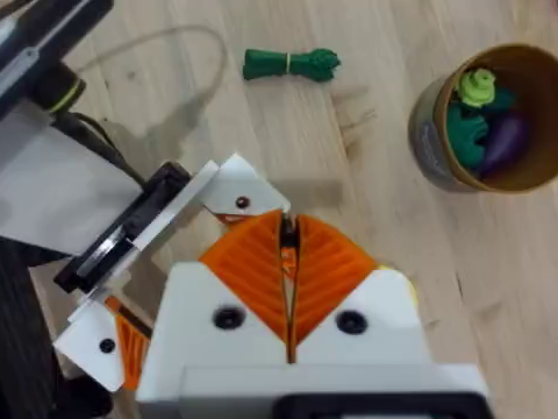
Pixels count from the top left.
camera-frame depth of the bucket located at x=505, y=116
The bucket located at x=505, y=116 is at a depth of 18 inches.

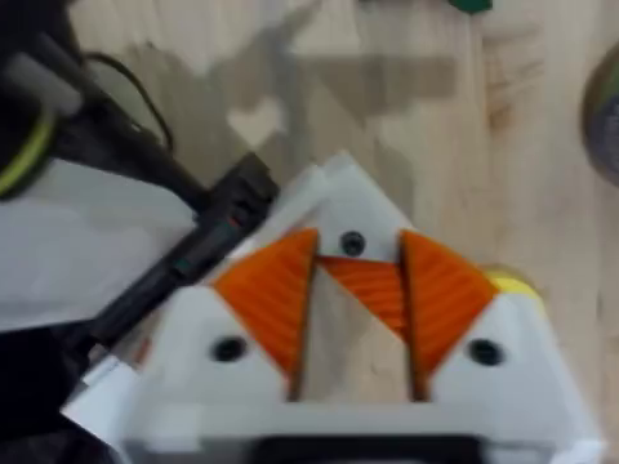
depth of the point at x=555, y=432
The point at x=555, y=432 is at a depth of 4 inches.

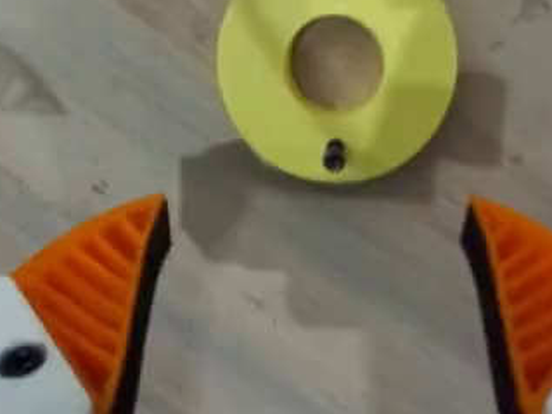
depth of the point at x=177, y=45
The point at x=177, y=45 is at a depth of 10 inches.

